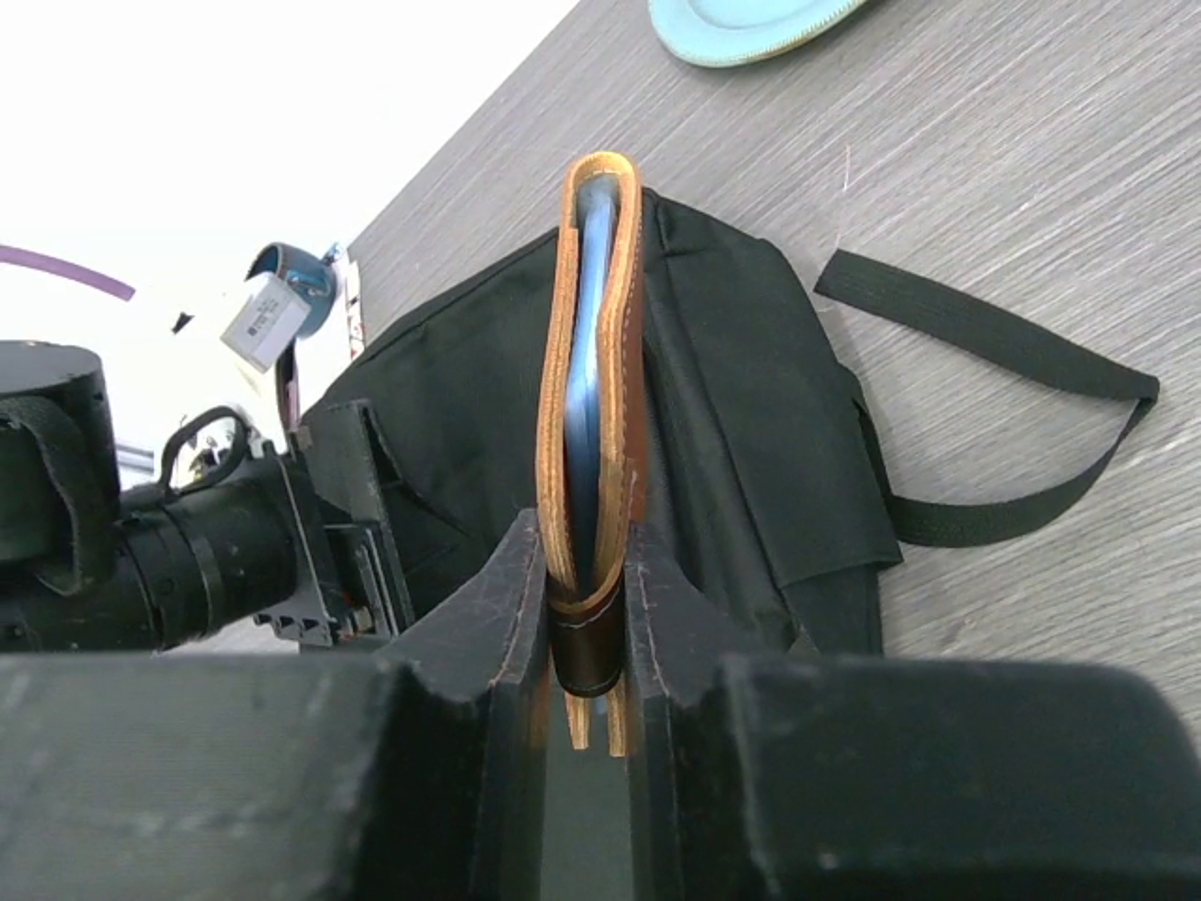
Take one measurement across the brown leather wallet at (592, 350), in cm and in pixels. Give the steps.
Actual size ≈ 9.4 cm
Edge pixels: (592, 154), (592, 697)
Apparent size = 697 - 154 = 543 px
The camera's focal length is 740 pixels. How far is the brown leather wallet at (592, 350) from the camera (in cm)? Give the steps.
Distance = focal length × actual size / apparent size = 740 × 9.4 / 543 = 12.8 cm
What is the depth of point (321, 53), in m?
0.602
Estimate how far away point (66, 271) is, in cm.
71.6
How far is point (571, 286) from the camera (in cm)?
12.4
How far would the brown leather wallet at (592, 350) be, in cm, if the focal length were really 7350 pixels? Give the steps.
Distance = focal length × actual size / apparent size = 7350 × 9.4 / 543 = 127.2 cm
